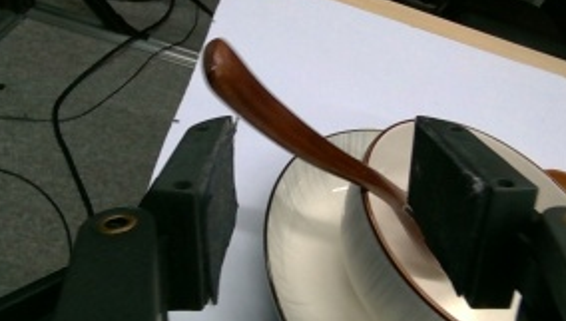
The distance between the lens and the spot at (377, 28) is 420 mm.
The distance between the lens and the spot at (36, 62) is 1187 mm.
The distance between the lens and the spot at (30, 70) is 1158 mm.
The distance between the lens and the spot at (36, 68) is 1172 mm.
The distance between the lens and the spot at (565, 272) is 61 mm.
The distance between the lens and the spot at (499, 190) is 74 mm.
